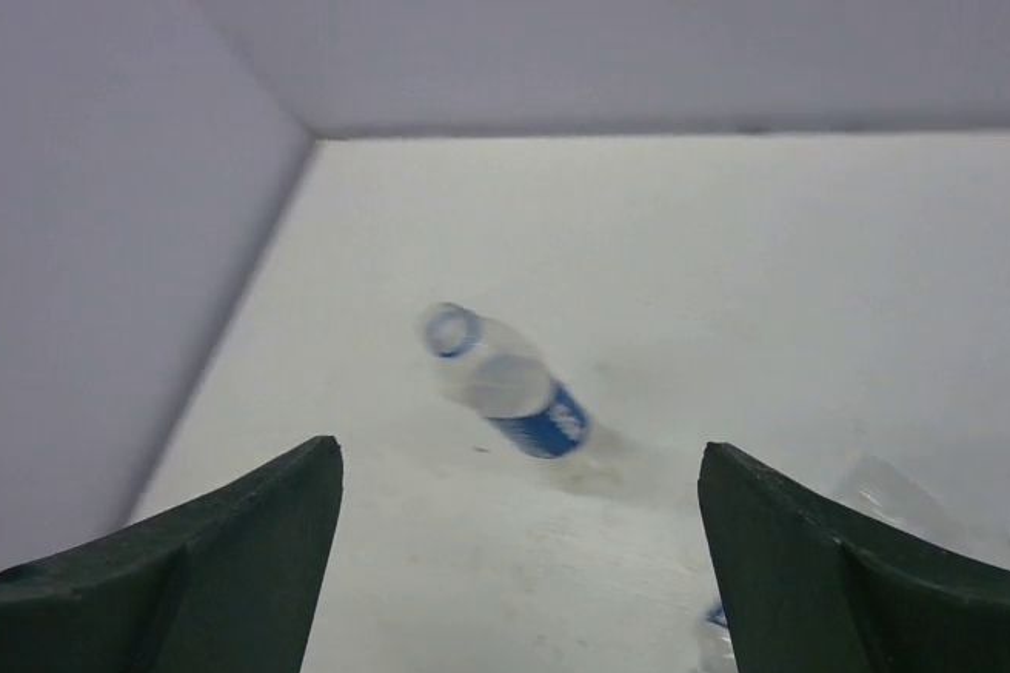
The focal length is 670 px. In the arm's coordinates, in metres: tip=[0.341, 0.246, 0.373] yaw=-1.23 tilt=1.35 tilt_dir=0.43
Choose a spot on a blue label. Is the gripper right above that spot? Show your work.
Blue label: at (548, 431)
Going straight down, the gripper lands at: (733, 619)
Error right in the picture ≈ -0.094 m
Error up in the picture ≈ 0.114 m
Picture right, in the arm's axes = (cos(yaw), sin(yaw)) = (cos(-1.23), sin(-1.23)) = (0.334, -0.942)
Picture up, in the arm's axes = (-sin(yaw), cos(yaw)) = (0.942, 0.334)
Move = error right × picture right + error up × picture up = -0.094 × (0.334, -0.942) + 0.114 × (0.942, 0.334) = (0.076, 0.127) m
Goal = tip + move = (0.341, 0.246) + (0.076, 0.127) = (0.417, 0.373) m
Length of the move = √(0.076² + 0.127²) = 0.148 m
Lined up (within 0.02 m)? 0.148 ≥ 0.02, so no
